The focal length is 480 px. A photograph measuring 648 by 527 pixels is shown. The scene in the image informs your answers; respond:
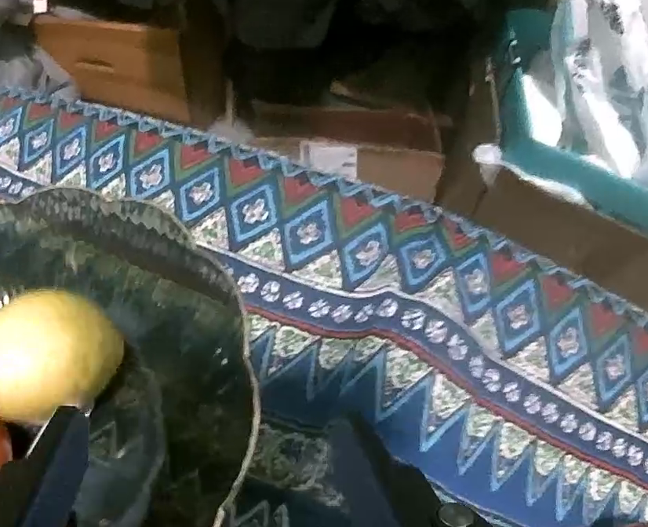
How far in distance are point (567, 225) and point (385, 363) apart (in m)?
0.317

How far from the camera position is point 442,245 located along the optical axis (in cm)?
25.1

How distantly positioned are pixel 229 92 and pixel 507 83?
1.759ft

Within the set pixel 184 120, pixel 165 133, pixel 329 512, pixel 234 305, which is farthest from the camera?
pixel 184 120

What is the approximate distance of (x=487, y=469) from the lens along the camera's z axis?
21.0cm

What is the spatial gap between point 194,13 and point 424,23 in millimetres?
362

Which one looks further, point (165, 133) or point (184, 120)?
point (184, 120)

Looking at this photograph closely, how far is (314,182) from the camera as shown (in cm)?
28.6

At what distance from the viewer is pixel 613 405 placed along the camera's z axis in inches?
9.26

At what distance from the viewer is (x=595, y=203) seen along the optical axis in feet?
1.302

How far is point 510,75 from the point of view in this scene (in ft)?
1.437

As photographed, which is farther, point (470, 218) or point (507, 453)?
point (470, 218)

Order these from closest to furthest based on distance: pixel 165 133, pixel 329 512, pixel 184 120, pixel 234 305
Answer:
pixel 329 512
pixel 234 305
pixel 165 133
pixel 184 120

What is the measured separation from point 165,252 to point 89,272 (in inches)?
1.95

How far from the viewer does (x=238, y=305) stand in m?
0.195

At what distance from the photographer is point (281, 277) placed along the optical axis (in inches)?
10.30

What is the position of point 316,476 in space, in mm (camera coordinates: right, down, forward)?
(0, 84, 181)

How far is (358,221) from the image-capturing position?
277mm

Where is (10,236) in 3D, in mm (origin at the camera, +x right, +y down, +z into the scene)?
(-183, -19, 242)

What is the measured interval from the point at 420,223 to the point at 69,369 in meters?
0.193

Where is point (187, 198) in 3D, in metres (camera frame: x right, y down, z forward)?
(-0.081, -0.040, 0.282)

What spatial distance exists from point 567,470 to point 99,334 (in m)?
0.244
